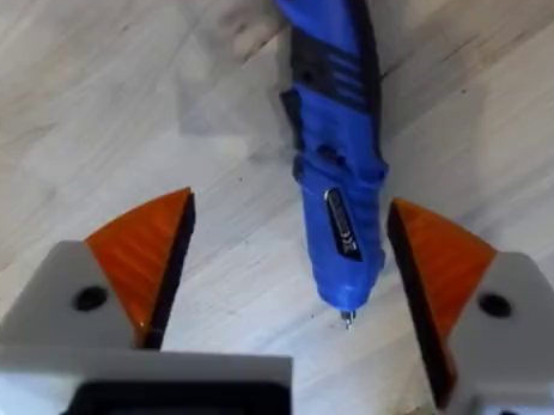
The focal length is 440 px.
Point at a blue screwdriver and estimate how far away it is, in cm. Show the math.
Location: (330, 102)
Edge pixels: (296, 157), (378, 150)
Span in pixels = sqrt((378 - 296)^2 + (157 - 150)^2) = 82 px
Physical span ≈ 4.7 cm
Depth = focal length * physical span / span in pixels = 440 * 4.7 / 82 = 25.2 cm
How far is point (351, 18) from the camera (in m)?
0.216
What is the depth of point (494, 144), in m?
0.279
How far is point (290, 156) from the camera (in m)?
0.286
